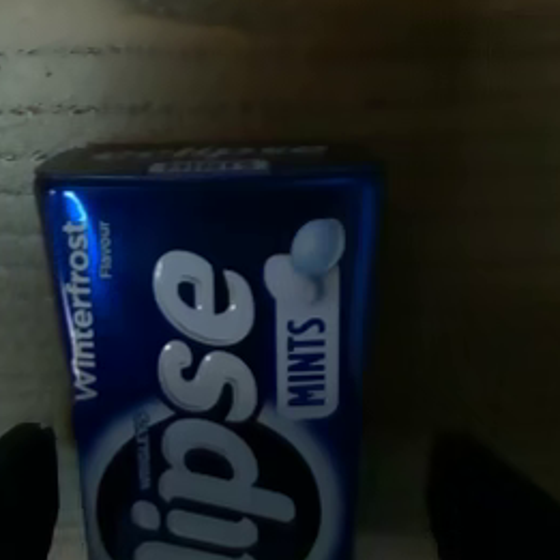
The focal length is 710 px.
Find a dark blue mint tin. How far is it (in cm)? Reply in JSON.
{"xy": [209, 239], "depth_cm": 7.4}
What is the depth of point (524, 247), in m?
0.101
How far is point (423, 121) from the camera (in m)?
0.097
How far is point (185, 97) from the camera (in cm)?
9.6
